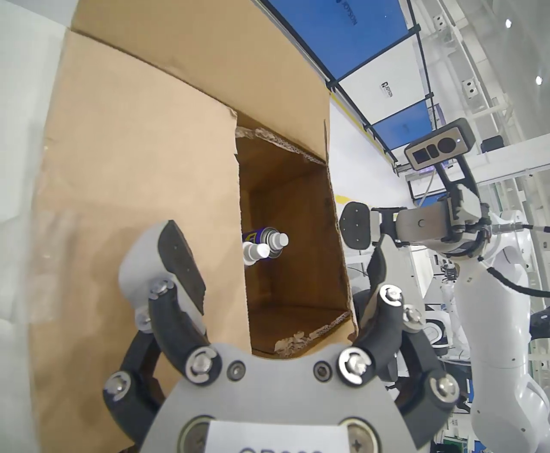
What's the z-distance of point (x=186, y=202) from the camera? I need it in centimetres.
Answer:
Roughly 13.8 centimetres.
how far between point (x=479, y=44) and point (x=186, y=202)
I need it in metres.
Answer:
Close to 6.947 metres.
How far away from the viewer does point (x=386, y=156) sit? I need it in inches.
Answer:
Its depth is about 173.0 inches.
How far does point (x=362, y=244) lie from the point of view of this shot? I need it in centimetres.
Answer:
Depth: 24.3 centimetres.
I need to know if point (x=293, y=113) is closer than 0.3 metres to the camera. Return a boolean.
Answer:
True
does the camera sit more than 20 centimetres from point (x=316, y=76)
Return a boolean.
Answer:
True
